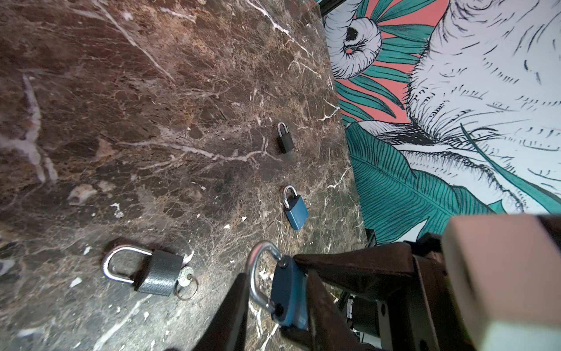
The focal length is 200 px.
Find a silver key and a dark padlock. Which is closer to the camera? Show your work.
Silver key: pixel (185, 273), depth ≈ 19.4 cm
Dark padlock: pixel (285, 138), depth ≈ 34.6 cm
Compare the depths: 19.4 < 34.6
Closer to the camera: silver key
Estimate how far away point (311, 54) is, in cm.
50.2
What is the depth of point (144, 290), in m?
0.162
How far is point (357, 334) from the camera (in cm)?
21.8
